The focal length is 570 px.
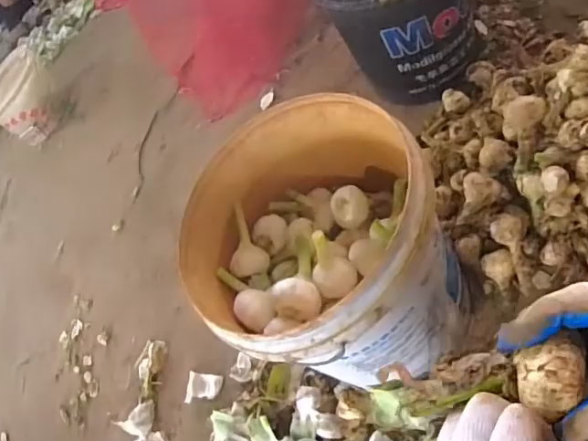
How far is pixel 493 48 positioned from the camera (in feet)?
3.528

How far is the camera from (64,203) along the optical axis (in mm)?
1653

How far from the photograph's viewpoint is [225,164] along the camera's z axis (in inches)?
29.77

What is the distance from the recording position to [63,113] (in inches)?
78.44

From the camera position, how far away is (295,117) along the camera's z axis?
76.7 cm

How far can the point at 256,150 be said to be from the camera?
78.1 cm

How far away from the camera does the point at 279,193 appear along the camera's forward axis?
84.0 cm

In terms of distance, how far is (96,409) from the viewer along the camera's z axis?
1.233m

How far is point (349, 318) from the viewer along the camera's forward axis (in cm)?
56.0
